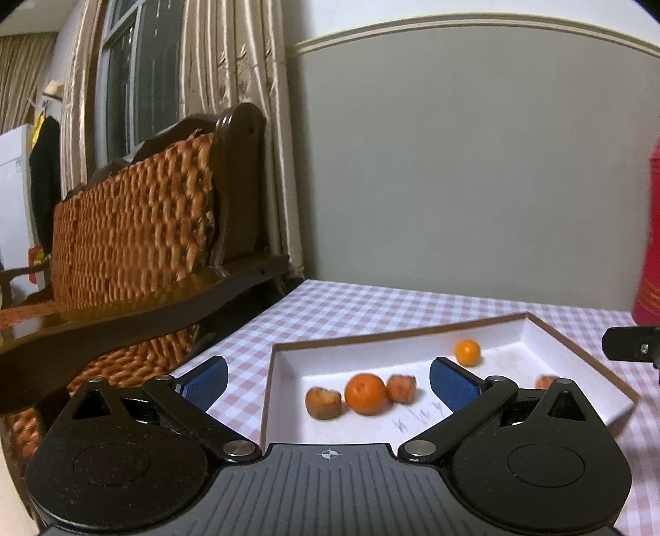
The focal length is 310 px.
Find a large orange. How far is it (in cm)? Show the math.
Position in the image: (365, 393)
Opposite edges: (344, 394), (387, 394)
Size in pixels = 387 - 344 = 43 px
Real size ≈ 3.9 cm
Depth = focal length * real size / size in pixels = 310 * 3.9 / 43 = 28.1 cm
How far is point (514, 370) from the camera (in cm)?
30.3
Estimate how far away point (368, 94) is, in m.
0.53
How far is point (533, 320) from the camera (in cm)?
33.4
